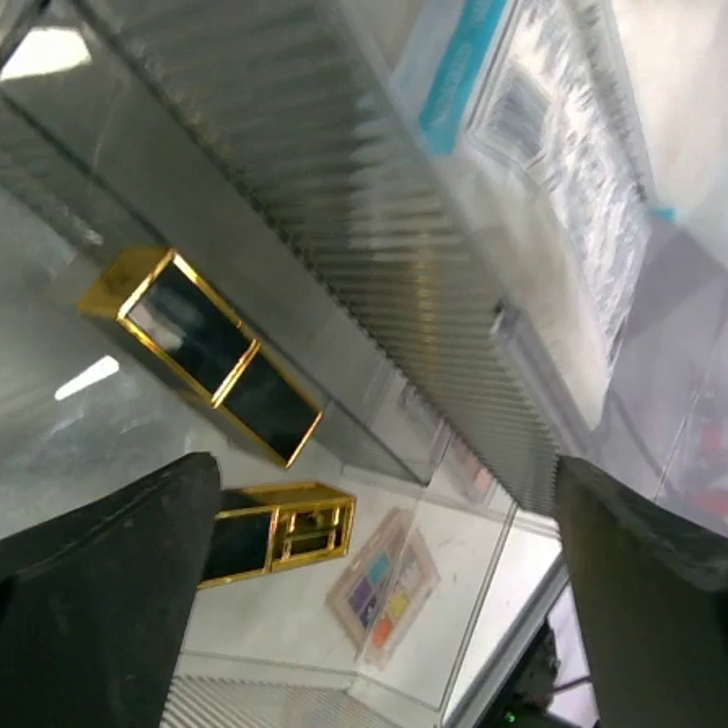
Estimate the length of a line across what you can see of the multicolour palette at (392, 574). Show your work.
Real size ≈ 7.4 cm
Endpoints: (351, 635), (419, 536)
Apparent size = √((419 - 351)² + (635 - 536)²) = 120 px
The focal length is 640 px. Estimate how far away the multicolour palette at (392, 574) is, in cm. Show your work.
Distance = focal length · real size / apparent size = 640 · 7.4 / 120 = 39.5 cm
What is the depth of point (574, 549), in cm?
13.3
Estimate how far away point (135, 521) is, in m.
0.108
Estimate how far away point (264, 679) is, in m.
0.316
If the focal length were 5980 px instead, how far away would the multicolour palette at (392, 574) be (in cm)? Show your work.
Distance = focal length · real size / apparent size = 5980 · 7.4 / 120 = 368.8 cm
